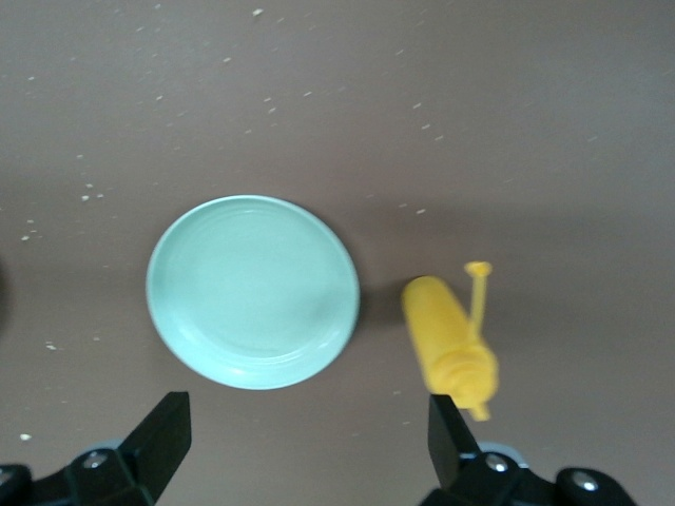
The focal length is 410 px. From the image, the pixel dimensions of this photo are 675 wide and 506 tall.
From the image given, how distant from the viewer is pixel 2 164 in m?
0.373

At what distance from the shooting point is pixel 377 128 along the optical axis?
1.204 ft

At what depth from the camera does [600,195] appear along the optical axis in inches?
15.18

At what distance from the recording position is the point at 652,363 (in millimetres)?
439

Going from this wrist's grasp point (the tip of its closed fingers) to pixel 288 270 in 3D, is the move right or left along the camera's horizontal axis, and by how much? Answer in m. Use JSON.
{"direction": "left", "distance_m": 0.040}

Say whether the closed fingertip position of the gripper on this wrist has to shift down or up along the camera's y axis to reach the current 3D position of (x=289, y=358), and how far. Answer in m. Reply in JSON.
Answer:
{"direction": "down", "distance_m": 0.047}

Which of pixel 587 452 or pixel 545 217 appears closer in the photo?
pixel 545 217

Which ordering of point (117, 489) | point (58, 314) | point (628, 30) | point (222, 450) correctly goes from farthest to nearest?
point (222, 450) → point (58, 314) → point (628, 30) → point (117, 489)

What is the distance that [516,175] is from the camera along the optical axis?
0.380 m

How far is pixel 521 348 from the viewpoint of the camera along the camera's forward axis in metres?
0.432

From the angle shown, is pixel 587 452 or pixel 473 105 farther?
pixel 587 452

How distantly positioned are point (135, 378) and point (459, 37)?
1.530 ft

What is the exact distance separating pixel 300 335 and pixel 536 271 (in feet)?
0.809

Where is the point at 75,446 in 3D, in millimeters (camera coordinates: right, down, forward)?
(-306, 221, 466)

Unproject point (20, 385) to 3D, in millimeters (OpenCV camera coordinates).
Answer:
(-350, 143, 442)

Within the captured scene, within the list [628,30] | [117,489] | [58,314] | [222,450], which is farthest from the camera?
[222,450]

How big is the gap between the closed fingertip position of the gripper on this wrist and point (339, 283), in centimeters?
23.3

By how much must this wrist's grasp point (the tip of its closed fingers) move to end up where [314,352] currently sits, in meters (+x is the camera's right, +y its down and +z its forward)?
(-0.015, 0.039, 0.249)

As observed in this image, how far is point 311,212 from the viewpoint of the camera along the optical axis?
0.389 meters

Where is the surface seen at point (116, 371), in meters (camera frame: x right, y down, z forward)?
(-0.242, 0.126, 0.438)

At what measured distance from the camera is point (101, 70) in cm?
35.1

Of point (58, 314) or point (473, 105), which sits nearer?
point (473, 105)

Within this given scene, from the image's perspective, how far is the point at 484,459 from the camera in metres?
0.106

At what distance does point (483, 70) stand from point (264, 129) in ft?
0.655

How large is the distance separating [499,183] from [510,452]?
1.038ft

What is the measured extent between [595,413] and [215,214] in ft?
1.528

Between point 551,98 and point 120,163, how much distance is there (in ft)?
1.295
